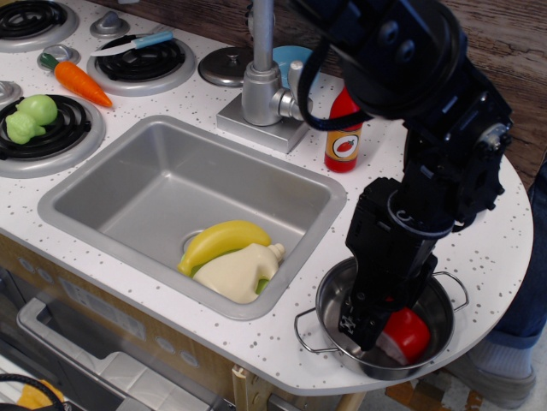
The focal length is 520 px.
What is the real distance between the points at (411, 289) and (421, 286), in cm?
1.1
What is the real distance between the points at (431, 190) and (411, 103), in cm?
9.6
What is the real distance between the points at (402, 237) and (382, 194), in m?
0.028
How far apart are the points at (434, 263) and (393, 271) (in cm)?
5.0
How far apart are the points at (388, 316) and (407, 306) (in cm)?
6.7
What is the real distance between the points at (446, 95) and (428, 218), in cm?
8.6
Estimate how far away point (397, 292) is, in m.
0.388
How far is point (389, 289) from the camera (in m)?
0.317
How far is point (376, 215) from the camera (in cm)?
31.3
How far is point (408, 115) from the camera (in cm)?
22.0
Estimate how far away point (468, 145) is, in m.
0.248
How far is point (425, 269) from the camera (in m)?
0.359
